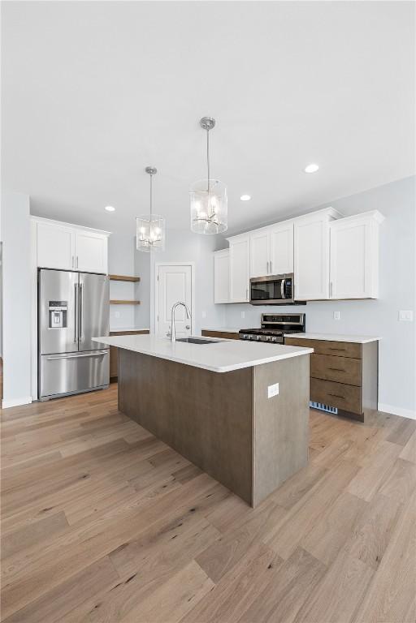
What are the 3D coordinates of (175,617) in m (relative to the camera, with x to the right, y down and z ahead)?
(-0.13, 1.22, 1.09)

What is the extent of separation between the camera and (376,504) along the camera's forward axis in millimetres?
1722

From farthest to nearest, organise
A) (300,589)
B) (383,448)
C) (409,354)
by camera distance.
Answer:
1. (409,354)
2. (383,448)
3. (300,589)

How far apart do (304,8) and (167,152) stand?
4.90 feet

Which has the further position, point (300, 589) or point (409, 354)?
point (409, 354)

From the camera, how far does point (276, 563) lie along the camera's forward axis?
4.35 ft

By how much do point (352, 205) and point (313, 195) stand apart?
53 centimetres

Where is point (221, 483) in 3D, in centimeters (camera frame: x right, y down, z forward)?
(9, 122, 194)

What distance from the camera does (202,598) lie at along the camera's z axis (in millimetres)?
1165

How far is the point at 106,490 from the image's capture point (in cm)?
188

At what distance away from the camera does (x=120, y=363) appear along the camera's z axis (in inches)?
130

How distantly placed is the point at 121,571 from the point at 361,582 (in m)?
1.10

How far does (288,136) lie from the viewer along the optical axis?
2.36 meters

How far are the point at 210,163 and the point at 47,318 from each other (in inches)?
114

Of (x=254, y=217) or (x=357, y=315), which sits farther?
(x=254, y=217)

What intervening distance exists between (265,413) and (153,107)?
90.8 inches

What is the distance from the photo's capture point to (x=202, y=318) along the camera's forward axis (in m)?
5.19

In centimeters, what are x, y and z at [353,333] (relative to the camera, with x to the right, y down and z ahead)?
(190, 29, 359)

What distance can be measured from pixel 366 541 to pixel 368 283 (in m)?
2.55

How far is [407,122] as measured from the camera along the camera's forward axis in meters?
2.18

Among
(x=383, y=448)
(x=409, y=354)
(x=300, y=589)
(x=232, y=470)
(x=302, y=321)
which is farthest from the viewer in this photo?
(x=302, y=321)

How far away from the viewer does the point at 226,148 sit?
2523 millimetres
